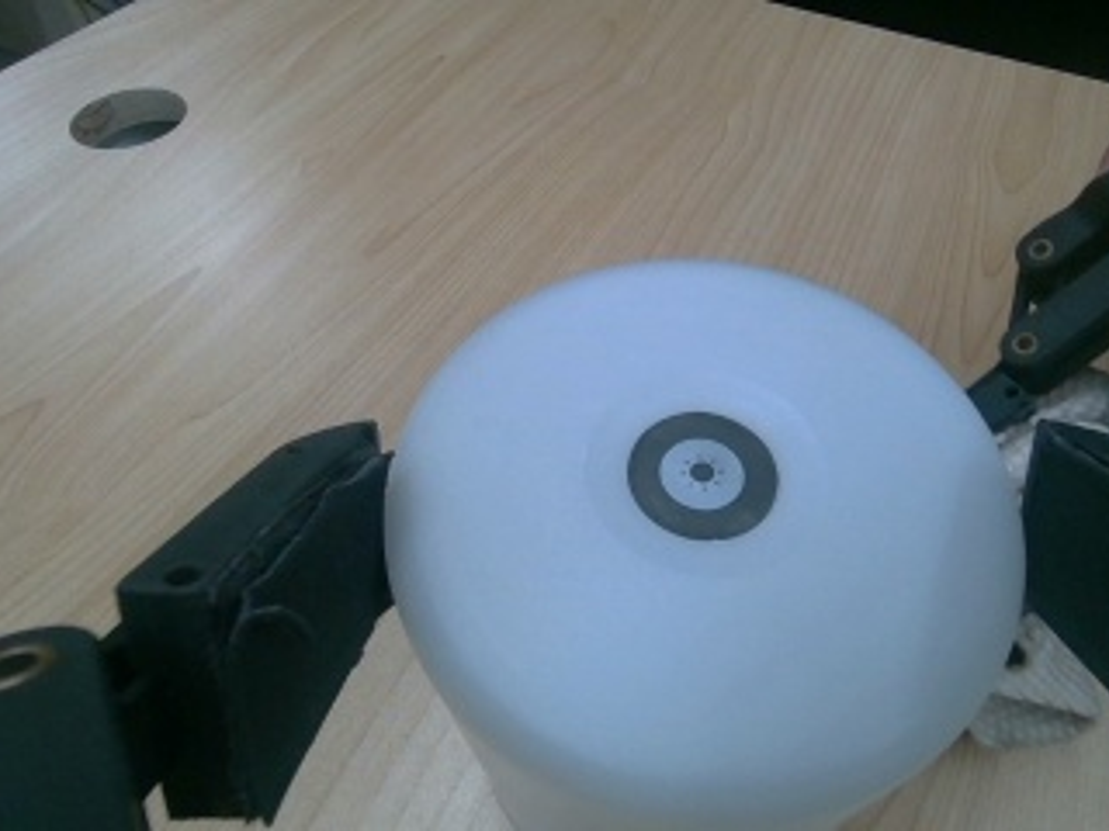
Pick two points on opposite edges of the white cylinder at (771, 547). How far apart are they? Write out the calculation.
Physical span ≈ 7.1 cm
Opposite edges: (389, 547), (1020, 547)
Span in pixels = 1020 - 389 = 631 px
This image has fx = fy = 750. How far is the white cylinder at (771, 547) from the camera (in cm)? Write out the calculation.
Depth = focal length × physical span / span in pixels = 750 × 7.1 / 631 = 8.4 cm
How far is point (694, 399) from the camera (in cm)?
8.8
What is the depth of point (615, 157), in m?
0.334
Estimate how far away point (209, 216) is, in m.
0.303
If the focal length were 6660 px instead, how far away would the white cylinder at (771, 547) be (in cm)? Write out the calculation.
Depth = focal length × physical span / span in pixels = 6660 × 7.1 / 631 = 74.9 cm
